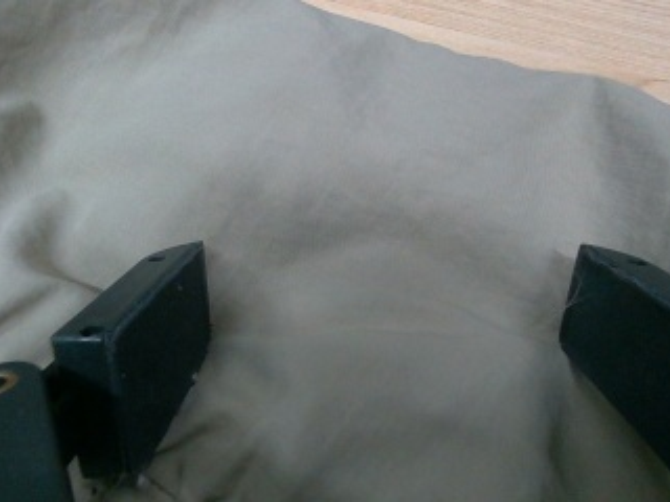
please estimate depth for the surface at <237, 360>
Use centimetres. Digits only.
8.5
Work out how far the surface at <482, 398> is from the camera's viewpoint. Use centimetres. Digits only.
7.7
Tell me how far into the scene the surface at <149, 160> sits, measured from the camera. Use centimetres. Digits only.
9.7
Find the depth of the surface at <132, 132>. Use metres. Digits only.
0.100
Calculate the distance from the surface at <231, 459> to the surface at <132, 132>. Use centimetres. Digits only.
7.1
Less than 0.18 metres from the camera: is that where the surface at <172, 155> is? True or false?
true
